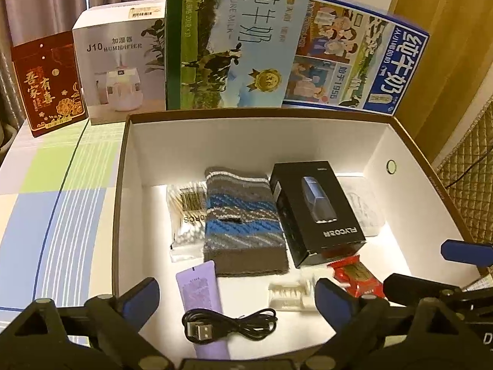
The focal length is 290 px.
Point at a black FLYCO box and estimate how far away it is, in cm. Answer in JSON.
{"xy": [316, 211], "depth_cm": 31.6}
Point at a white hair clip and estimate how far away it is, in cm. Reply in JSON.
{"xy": [289, 293], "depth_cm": 29.5}
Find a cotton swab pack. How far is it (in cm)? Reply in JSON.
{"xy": [186, 215], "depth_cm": 31.9}
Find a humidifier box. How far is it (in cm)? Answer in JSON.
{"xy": [119, 54], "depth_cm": 33.9}
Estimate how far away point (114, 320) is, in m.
0.080
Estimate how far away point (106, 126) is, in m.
0.428
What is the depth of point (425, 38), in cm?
39.1
